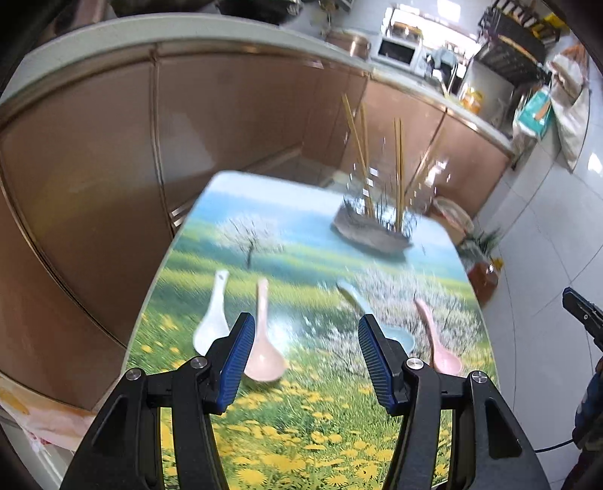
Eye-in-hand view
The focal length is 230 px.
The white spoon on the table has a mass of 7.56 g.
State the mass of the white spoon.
The white spoon has a mass of 7.56 g.
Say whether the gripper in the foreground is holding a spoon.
No, it isn't.
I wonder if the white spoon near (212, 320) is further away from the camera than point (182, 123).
no
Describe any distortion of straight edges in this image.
Wide-angle, fisheye-like curving
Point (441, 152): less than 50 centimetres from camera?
no
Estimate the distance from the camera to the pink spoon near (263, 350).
Depth: 24.5 centimetres.
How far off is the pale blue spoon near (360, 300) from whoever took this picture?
Maybe 33.9 centimetres.
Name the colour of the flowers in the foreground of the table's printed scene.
Yellow
